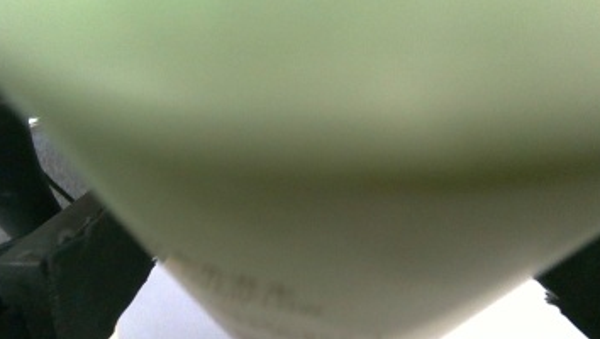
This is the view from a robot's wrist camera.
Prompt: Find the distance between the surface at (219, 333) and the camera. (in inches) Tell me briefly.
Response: In camera coordinates, the surface at (219, 333) has a depth of 7.2 inches.

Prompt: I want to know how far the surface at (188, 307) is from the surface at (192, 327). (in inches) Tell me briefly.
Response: The distance of the surface at (188, 307) from the surface at (192, 327) is about 0.4 inches.

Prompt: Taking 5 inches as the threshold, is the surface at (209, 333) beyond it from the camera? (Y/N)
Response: Y

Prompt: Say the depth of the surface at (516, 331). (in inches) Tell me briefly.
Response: Seen from the camera, the surface at (516, 331) lies at a depth of 7.0 inches.

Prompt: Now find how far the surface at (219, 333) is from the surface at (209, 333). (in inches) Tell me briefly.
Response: The estimated distance from the surface at (219, 333) to the surface at (209, 333) is 0.2 inches.

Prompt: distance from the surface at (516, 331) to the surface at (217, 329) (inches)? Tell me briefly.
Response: The straight-line distance between the surface at (516, 331) and the surface at (217, 329) is 5.7 inches.

